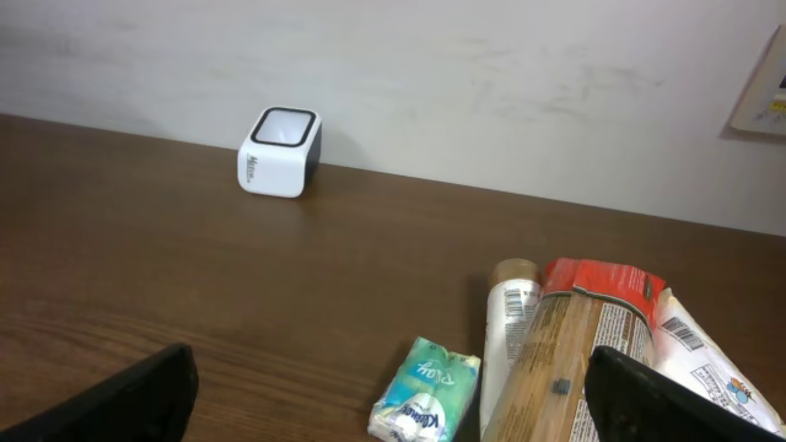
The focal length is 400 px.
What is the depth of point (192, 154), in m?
0.64
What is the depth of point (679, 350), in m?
0.25
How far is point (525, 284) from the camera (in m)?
0.33
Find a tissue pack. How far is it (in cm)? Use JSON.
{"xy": [423, 392], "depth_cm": 25.1}
